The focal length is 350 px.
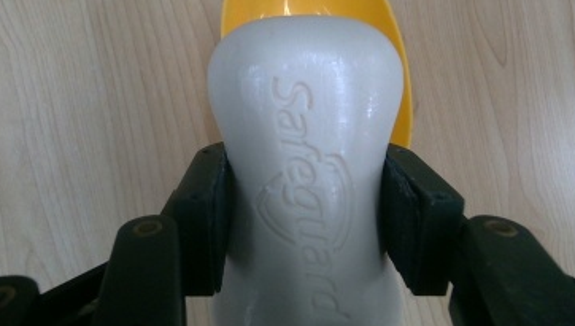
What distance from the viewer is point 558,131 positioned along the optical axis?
0.216 metres

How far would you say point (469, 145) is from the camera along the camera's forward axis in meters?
0.209

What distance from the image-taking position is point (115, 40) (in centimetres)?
18.0

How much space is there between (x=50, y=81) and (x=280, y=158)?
17.1 centimetres

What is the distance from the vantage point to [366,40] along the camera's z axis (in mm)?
70

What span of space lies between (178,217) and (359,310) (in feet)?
0.135

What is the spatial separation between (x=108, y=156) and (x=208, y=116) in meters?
0.057

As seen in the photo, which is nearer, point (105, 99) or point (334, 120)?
point (334, 120)

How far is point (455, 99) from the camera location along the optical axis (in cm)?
20.7

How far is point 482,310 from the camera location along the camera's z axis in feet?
0.207

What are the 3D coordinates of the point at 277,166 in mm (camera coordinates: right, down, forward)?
(-2, 1, 68)

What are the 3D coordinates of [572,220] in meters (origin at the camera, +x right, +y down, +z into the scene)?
(0.174, 0.035, 0.218)

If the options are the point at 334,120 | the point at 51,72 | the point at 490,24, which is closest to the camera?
the point at 334,120

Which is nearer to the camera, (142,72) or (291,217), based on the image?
(291,217)

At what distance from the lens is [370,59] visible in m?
0.069

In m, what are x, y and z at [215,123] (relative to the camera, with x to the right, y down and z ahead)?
(-0.040, -0.022, 0.188)

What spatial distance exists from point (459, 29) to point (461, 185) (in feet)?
0.305

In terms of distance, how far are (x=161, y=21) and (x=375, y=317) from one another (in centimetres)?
17.8

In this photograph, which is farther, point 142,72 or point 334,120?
point 142,72

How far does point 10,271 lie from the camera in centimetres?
17.6

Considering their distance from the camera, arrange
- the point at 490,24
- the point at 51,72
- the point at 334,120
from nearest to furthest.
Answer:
the point at 334,120, the point at 51,72, the point at 490,24

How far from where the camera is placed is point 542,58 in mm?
214

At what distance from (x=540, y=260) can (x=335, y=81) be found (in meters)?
0.047
